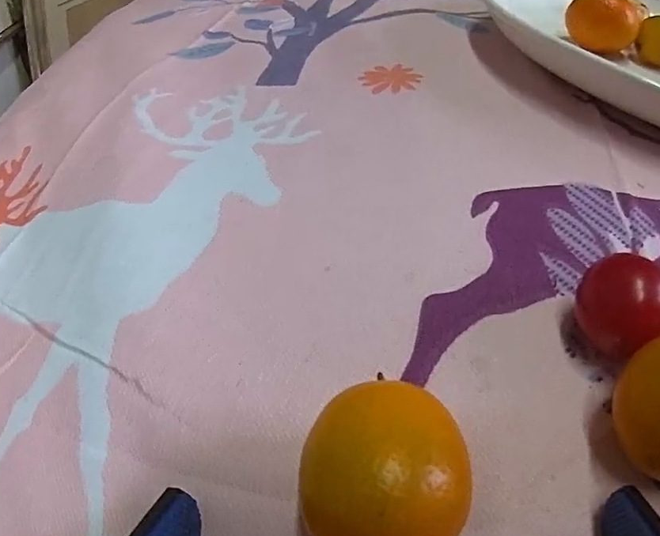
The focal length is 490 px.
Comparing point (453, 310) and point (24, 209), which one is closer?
point (453, 310)

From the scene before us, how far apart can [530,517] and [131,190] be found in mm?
188

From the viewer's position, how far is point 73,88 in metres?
0.29

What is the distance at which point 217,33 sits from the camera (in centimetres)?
33.3

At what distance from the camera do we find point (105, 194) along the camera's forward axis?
7.63 inches

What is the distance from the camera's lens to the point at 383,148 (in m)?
0.20

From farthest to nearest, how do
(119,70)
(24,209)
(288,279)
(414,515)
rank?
(119,70), (24,209), (288,279), (414,515)

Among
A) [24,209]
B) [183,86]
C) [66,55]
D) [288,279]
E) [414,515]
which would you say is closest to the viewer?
[414,515]

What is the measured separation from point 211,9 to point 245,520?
0.42m

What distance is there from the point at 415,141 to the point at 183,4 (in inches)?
13.78

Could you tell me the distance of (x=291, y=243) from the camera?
0.17 m

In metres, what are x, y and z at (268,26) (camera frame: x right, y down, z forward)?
(-0.050, -0.180, 0.328)

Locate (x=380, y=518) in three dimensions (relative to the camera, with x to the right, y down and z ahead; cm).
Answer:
(0.8, 4.5, 7.9)

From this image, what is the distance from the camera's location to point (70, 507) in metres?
0.11

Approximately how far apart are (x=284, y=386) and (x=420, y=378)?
0.122 ft

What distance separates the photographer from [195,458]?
116 millimetres

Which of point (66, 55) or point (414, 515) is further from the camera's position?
point (66, 55)

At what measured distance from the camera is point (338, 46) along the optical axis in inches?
11.18

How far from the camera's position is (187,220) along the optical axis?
0.588ft

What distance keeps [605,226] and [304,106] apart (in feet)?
0.49

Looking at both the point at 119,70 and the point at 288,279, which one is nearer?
the point at 288,279

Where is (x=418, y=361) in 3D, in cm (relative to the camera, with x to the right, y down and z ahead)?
(2.4, 2.6, 13.1)
